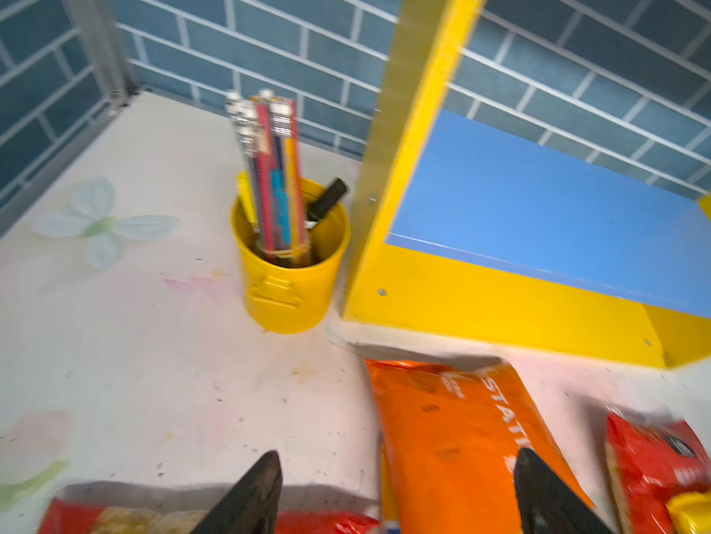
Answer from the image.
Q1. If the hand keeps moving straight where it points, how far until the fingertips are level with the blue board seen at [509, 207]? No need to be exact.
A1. Along the tool axis, the blue board seen at [509, 207] sits beyond the tool tip by 24 centimetres.

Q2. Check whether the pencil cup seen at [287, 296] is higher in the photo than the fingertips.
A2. Yes.

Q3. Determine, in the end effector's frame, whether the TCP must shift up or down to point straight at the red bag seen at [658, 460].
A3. In gripper coordinates, pointing straight at the red bag seen at [658, 460] requires the gripper to move down.

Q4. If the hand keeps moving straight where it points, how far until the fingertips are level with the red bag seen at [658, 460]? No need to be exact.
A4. Along the tool axis, the red bag seen at [658, 460] sits beyond the tool tip by 15 centimetres.

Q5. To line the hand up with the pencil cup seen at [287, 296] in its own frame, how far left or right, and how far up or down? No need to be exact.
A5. In gripper coordinates, pointing the fingers straight at the pencil cup seen at [287, 296] calls for a shift of 9 centimetres left and 4 centimetres down.

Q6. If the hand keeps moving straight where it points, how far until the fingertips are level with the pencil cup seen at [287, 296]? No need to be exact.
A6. Along the tool axis, the pencil cup seen at [287, 296] sits beyond the tool tip by 17 centimetres.

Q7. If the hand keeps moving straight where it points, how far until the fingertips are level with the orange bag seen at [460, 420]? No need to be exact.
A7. Along the tool axis, the orange bag seen at [460, 420] sits beyond the tool tip by 13 centimetres.

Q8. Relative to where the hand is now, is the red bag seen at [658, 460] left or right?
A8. Relative to my fingers, the red bag seen at [658, 460] is on my right.

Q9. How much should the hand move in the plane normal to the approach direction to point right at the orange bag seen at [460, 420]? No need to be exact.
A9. To line the gripper up with the orange bag seen at [460, 420] in its own frame, it should move 6 centimetres right and 13 centimetres down.

